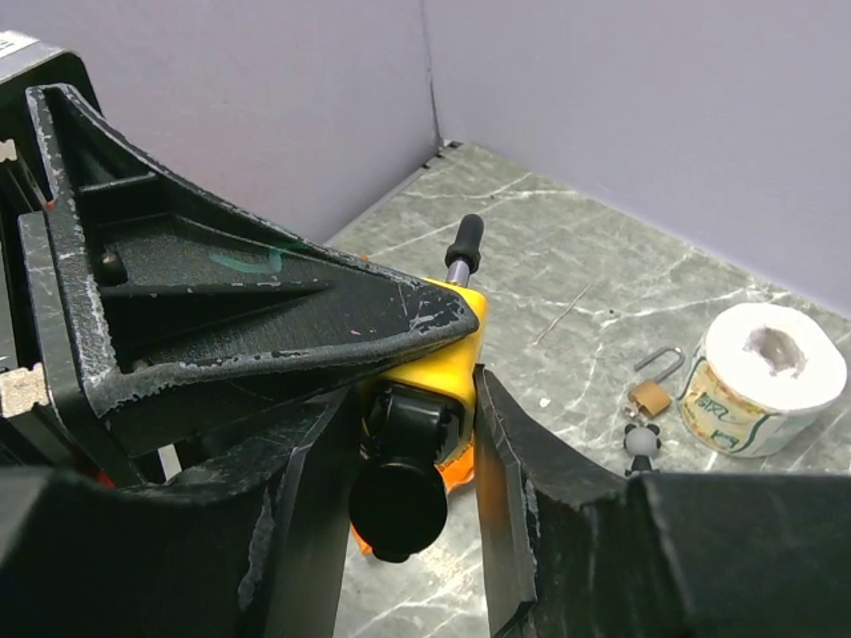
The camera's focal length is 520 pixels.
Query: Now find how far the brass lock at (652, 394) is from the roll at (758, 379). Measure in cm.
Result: 10.4
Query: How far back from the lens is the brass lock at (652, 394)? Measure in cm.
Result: 48.4
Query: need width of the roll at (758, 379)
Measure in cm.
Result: 13.0
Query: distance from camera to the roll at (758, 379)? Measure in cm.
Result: 39.2
